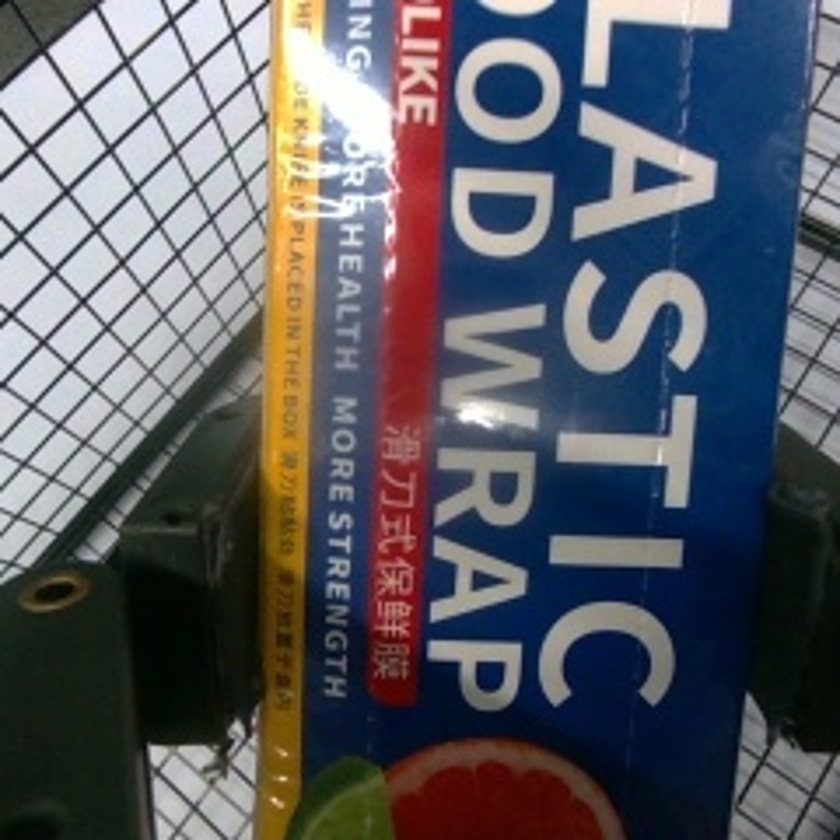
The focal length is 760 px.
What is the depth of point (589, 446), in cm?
6.6
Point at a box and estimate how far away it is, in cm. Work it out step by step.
Pixel: (537, 166)
Edge pixels: (264, 410), (771, 426)
Span in the image = √((771 − 264)² + (426 − 410)²) = 507 px
True span ≈ 4.4 cm
Distance from the camera = focal length × true span / span in the image = 760 × 4.4 / 507 = 6.6 cm
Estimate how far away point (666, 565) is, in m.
0.067
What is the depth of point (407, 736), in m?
0.069
